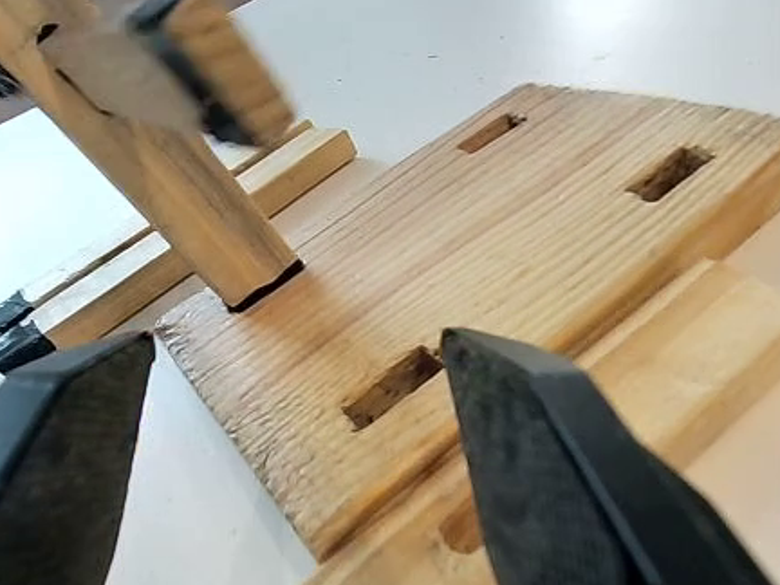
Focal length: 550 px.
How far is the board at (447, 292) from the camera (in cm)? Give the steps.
Actual size ~ 20.3 cm
Edges: (234, 444), (708, 107)
Size in the image = sqrt((708 - 234)**2 + (444 - 107)**2) = 582 px
Distance = focal length * actual size / size in the image = 550 * 20.3 / 582 = 19.2 cm
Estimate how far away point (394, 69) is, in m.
0.404
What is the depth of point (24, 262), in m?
0.393
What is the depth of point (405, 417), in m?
0.147
